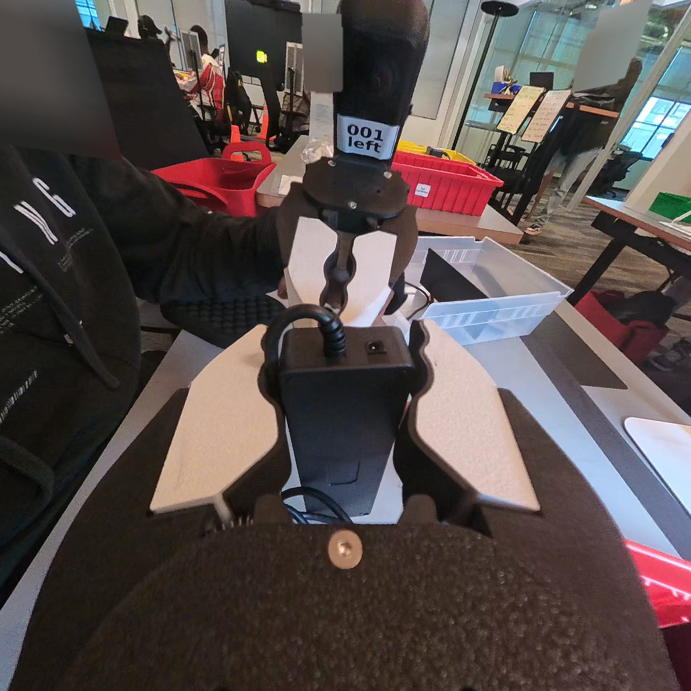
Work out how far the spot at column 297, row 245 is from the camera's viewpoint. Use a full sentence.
The distance from the camera to the spot at column 297, row 245 is 177 millimetres.

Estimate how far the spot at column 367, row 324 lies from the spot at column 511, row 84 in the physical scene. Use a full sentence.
Measured point to point, the spot at column 511, row 84 and the spot at column 367, row 324 are 4247 millimetres apart.

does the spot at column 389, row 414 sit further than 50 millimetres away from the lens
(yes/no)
Yes.

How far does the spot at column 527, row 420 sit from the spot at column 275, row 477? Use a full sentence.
Measured in 3D, the distance from the spot at column 275, row 477 to the spot at column 527, row 420 is 68 millimetres.

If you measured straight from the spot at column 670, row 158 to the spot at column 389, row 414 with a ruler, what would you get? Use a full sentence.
The spot at column 670, row 158 and the spot at column 389, row 414 sit about 5692 millimetres from each other.

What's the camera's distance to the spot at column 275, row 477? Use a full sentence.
Measured from the camera, the spot at column 275, row 477 is 72 millimetres away.

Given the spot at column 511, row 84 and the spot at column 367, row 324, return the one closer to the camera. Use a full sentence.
Of the spot at column 511, row 84 and the spot at column 367, row 324, the shallower in depth is the spot at column 367, row 324.

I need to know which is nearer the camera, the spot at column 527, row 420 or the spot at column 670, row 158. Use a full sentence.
Between the spot at column 527, row 420 and the spot at column 670, row 158, the one more in the foreground is the spot at column 527, row 420.

